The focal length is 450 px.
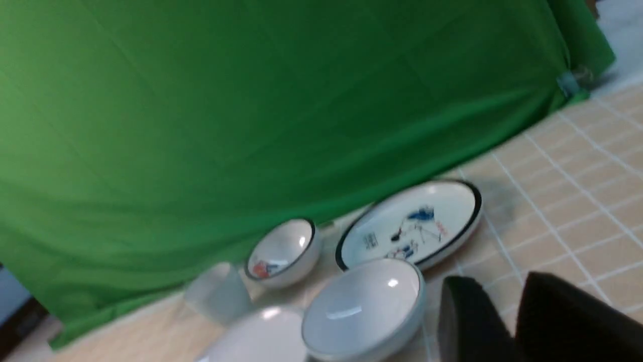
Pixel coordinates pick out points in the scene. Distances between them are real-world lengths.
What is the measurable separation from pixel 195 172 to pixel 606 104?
0.59m

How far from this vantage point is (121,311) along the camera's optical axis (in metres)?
0.85

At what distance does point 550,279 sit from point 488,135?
57.3cm

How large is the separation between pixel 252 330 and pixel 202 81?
35.7cm

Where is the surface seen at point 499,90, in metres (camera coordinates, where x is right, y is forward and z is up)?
(0.231, 0.629, 0.136)

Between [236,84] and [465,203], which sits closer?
[465,203]

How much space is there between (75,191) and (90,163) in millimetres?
65

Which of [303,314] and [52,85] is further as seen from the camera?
[52,85]

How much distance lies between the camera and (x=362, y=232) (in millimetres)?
620

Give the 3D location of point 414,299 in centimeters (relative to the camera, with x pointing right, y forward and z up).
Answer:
(7.6, 41.3, -10.0)

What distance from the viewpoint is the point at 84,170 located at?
74.9 cm

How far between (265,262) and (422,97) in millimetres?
319

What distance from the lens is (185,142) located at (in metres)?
0.71

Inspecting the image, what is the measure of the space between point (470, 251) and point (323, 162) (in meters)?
0.29

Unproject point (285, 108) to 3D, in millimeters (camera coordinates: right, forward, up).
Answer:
(-66, 669, 119)

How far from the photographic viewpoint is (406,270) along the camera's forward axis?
0.44 meters

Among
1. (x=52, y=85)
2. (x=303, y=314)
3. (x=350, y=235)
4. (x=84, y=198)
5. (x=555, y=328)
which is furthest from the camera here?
(x=84, y=198)

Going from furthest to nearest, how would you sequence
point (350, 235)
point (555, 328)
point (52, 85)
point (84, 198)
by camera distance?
point (84, 198) > point (52, 85) > point (350, 235) > point (555, 328)

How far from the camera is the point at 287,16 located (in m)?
0.61

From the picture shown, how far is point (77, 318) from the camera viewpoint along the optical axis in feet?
2.94

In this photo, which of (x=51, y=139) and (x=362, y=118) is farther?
(x=51, y=139)

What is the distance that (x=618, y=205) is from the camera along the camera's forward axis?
428 mm

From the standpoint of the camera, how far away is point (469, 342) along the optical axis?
0.09 m
